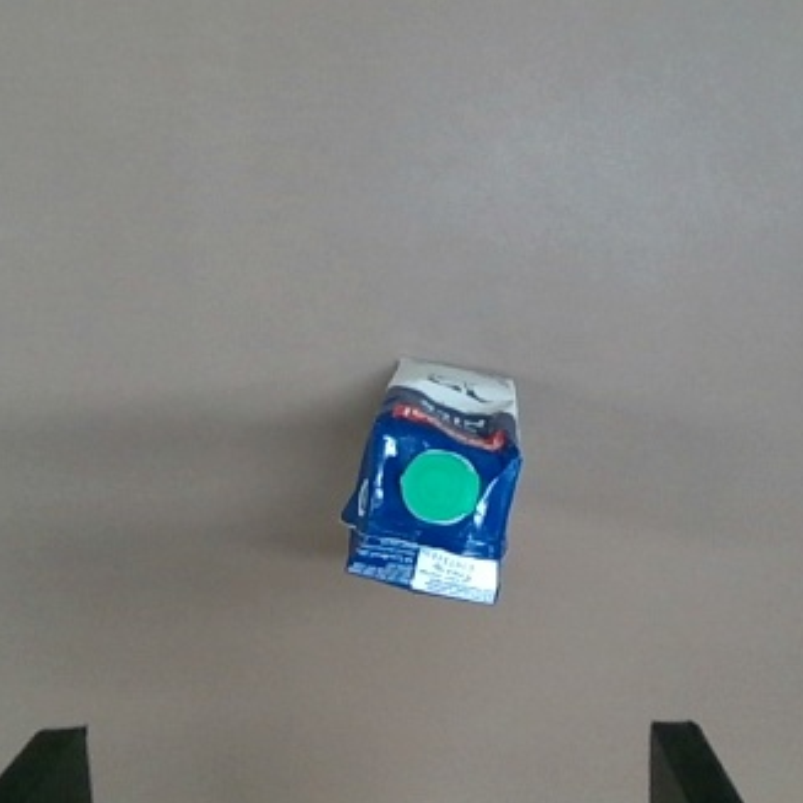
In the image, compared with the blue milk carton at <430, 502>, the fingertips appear lower.
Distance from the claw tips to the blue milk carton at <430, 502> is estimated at 0.25 meters.
